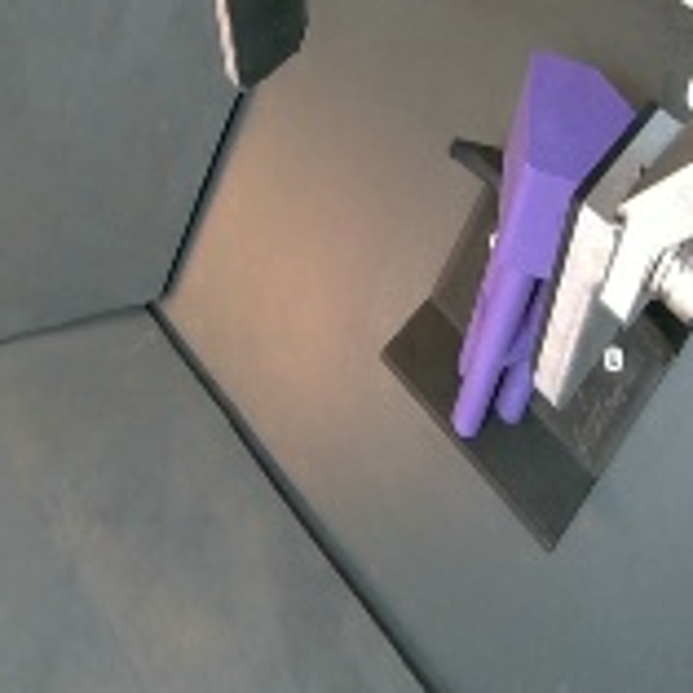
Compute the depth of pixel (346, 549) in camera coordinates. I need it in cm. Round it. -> 46 cm
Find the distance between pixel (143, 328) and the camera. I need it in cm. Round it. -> 52 cm
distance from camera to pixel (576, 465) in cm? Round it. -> 36 cm
